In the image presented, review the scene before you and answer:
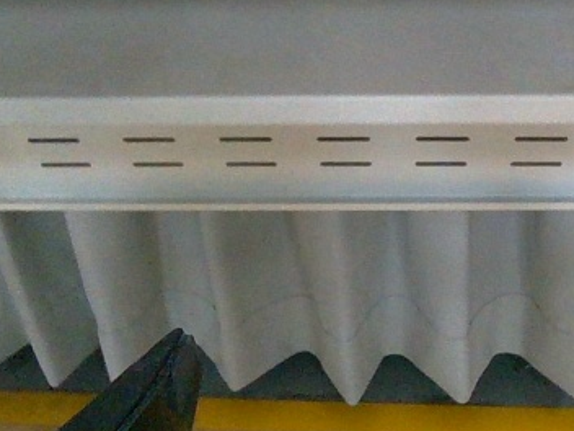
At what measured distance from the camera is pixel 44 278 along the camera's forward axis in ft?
2.67

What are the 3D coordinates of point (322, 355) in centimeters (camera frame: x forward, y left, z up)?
(77.8, -4.3, -16.5)

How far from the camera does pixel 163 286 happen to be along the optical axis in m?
0.80

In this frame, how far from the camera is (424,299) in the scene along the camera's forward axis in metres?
0.74

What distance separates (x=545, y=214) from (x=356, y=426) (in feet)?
1.17

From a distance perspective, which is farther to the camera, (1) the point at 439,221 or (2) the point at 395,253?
(2) the point at 395,253

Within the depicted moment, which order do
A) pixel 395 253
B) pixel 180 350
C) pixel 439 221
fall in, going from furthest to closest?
pixel 395 253, pixel 439 221, pixel 180 350

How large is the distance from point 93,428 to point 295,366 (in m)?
0.76

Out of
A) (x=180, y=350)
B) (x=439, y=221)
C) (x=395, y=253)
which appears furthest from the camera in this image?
(x=395, y=253)

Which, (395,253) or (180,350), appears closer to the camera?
(180,350)

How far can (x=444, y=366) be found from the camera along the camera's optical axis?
71.1 cm

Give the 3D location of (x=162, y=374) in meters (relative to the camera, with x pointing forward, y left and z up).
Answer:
(0.090, 0.016, -0.021)

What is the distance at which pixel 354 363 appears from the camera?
0.73 metres

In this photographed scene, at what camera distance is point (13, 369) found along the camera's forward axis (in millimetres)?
913

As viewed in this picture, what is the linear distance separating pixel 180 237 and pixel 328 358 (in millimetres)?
225

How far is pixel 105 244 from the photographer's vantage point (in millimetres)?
737

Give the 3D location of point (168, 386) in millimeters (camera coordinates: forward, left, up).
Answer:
(90, 15, -23)

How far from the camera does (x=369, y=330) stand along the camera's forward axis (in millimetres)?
739

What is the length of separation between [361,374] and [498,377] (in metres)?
0.19

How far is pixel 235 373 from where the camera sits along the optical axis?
0.76 m

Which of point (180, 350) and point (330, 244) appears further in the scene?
point (330, 244)

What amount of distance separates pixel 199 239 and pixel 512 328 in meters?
0.38

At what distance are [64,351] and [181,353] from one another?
81.0 centimetres
